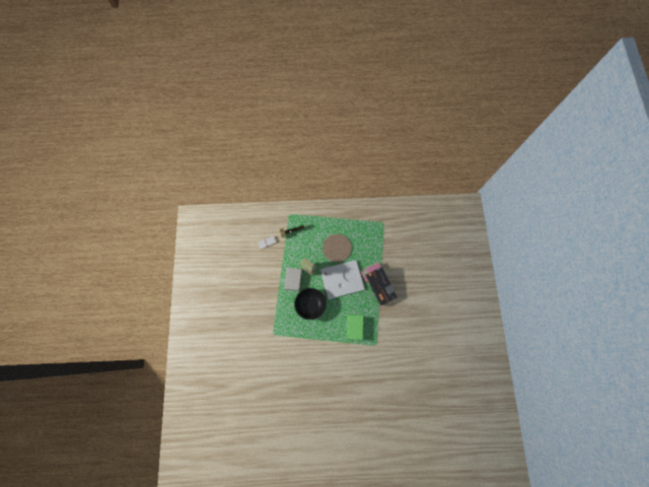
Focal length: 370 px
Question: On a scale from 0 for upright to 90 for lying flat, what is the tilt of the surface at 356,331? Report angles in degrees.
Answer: 90

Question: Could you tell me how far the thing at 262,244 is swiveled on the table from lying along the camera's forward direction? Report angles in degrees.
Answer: 69

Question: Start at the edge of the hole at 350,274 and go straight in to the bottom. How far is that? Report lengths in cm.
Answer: 0.5

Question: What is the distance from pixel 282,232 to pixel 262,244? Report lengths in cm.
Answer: 7.4

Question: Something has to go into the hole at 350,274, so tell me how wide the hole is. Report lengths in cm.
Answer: 4.3

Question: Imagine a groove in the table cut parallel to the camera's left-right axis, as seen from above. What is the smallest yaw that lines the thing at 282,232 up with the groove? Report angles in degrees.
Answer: 18

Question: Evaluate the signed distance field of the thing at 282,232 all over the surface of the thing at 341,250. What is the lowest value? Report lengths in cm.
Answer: 7.0

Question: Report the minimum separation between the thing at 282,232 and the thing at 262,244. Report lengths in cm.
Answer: 1.8

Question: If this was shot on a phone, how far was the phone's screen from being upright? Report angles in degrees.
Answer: 74

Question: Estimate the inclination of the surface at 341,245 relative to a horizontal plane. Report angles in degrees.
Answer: 0

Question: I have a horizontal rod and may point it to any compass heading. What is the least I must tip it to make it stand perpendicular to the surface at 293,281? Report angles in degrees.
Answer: 89

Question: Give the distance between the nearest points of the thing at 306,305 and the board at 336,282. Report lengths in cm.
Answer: 1.6

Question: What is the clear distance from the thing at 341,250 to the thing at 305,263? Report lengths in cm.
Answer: 5.1

